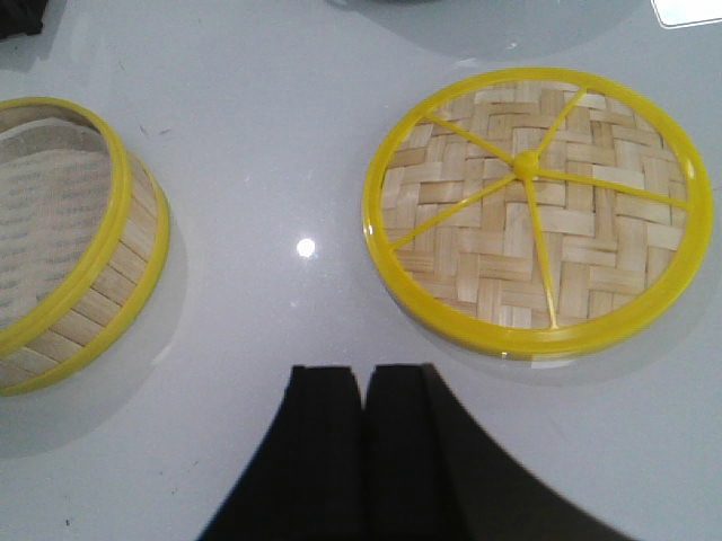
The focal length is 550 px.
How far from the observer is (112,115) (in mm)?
509

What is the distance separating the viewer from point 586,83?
400 mm

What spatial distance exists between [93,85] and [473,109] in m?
0.36

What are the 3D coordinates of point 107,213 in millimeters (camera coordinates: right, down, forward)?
(-164, -29, 367)

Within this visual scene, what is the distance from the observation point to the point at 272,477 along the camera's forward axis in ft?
0.27

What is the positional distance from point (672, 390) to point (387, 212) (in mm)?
201

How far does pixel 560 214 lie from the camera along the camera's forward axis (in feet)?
1.11

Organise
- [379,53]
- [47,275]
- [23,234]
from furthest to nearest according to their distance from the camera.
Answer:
[379,53] > [23,234] > [47,275]

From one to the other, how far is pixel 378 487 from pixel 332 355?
0.932 ft

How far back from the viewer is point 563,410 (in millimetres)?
324

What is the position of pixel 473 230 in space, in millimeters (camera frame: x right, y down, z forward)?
(73, -17, 350)

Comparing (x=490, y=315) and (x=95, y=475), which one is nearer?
(x=490, y=315)

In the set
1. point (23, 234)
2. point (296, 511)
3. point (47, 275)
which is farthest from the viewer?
point (23, 234)

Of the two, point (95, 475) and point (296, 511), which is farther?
point (95, 475)

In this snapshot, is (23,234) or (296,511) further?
(23,234)

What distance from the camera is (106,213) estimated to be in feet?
1.20

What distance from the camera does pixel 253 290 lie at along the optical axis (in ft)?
1.31

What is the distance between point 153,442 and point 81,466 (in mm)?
50

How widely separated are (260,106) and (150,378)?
0.793 ft

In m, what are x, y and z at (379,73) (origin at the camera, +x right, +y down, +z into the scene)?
(0.019, -0.156, 0.473)

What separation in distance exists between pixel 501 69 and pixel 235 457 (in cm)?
35.2

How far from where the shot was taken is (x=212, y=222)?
43.3cm

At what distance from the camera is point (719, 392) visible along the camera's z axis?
1.027 feet
